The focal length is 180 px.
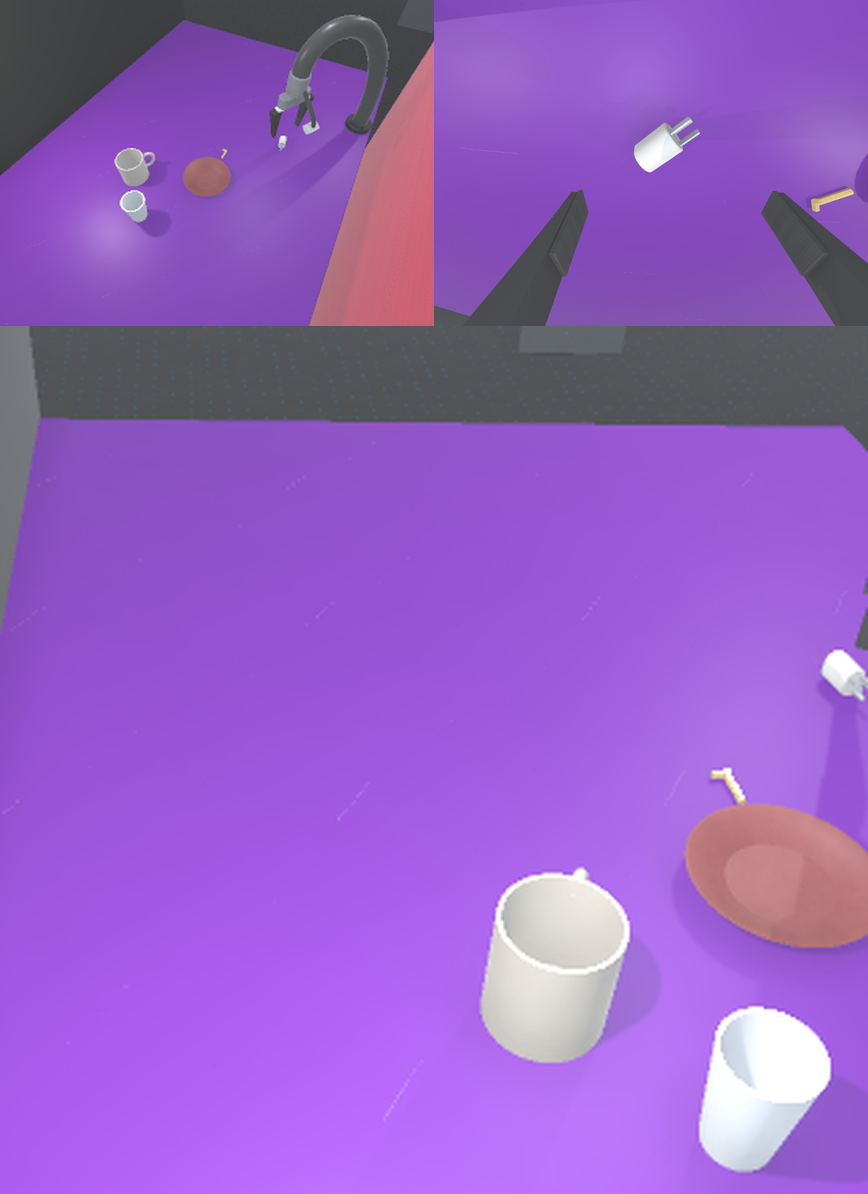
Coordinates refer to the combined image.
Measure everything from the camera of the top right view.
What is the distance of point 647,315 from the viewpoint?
1.384ft

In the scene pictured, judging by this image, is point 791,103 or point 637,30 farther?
point 791,103

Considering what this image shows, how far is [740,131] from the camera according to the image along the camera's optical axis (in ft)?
0.529

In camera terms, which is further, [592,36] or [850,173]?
[850,173]

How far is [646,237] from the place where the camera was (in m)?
0.250

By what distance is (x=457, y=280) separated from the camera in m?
0.310

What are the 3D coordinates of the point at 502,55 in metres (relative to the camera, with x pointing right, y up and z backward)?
(-0.102, 0.074, -0.126)

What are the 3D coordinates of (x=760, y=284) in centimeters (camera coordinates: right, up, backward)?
(20.2, -22.5, -33.7)

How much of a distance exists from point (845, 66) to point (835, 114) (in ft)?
0.128

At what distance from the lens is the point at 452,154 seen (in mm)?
170

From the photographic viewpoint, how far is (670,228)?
9.39 inches

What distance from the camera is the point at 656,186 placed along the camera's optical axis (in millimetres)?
197

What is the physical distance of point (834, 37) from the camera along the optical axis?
0.404 feet

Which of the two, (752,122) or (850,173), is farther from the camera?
(850,173)

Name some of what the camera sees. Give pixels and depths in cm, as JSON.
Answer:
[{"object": "plug", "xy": [662, 145], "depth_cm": 13.5}, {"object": "hex key", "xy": [830, 198], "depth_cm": 20.3}]

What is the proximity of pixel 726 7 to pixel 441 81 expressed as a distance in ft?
0.677

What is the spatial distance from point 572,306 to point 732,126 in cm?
46.8

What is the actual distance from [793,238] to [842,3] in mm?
148
